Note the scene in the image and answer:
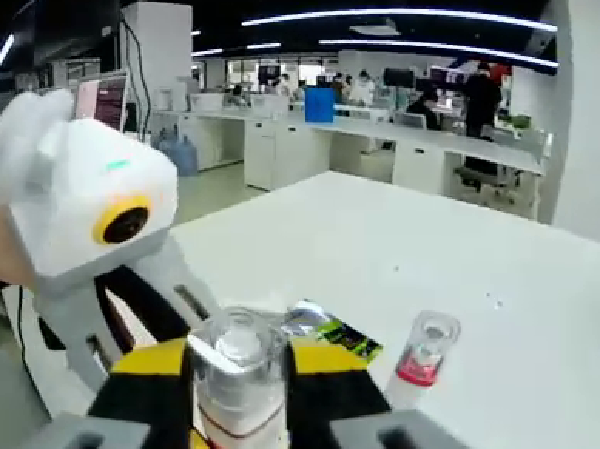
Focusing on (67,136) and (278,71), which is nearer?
(67,136)

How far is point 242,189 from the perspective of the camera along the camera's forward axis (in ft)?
10.861

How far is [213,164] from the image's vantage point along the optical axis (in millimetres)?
3940

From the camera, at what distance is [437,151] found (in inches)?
86.40

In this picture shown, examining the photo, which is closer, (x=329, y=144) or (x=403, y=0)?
(x=329, y=144)

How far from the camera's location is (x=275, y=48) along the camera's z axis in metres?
5.109

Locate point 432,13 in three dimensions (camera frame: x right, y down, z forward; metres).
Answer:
(2.093, -2.943, 3.690)

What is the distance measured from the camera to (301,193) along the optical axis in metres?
1.013

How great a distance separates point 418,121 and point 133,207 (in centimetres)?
367.9

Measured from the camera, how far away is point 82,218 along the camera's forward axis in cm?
9.4

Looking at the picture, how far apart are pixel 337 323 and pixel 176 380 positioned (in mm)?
412

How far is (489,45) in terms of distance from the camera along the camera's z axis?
434.3 centimetres

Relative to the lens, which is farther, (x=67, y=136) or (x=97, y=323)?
(x=97, y=323)

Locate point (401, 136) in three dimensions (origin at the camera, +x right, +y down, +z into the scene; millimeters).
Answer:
(843, -685, 2468)

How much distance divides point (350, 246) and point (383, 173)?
3.197 meters

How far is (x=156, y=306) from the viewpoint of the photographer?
15.2 cm

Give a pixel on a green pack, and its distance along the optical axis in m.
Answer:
[344, 338], 0.433 m

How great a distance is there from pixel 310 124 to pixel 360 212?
2076mm
